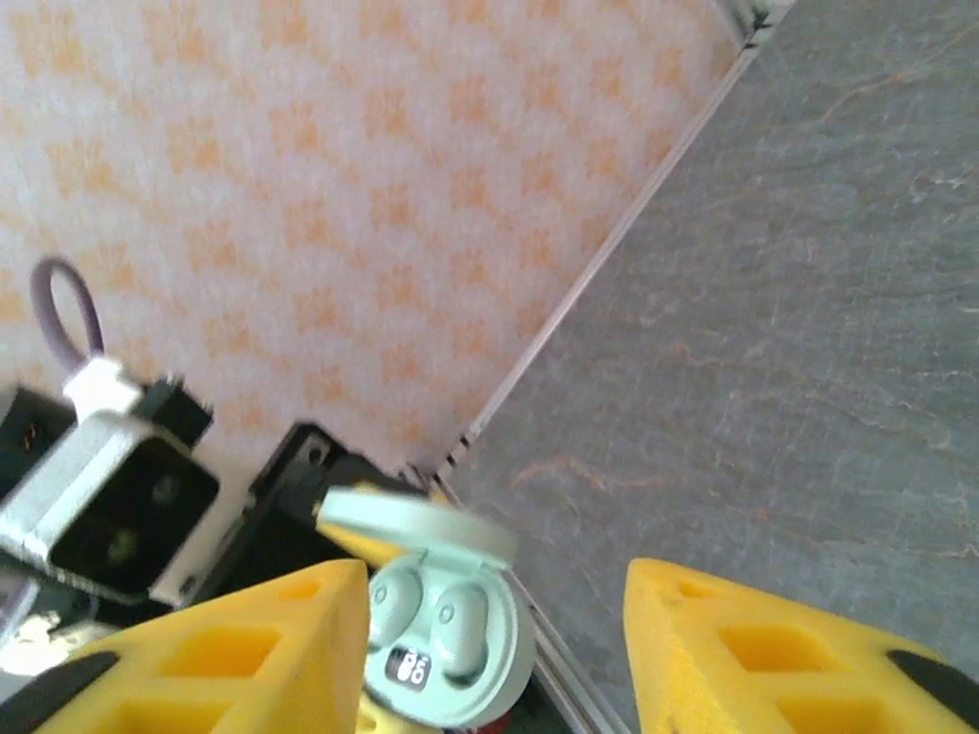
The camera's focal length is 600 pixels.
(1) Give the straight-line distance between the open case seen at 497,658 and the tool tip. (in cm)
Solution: About 6.4 cm.
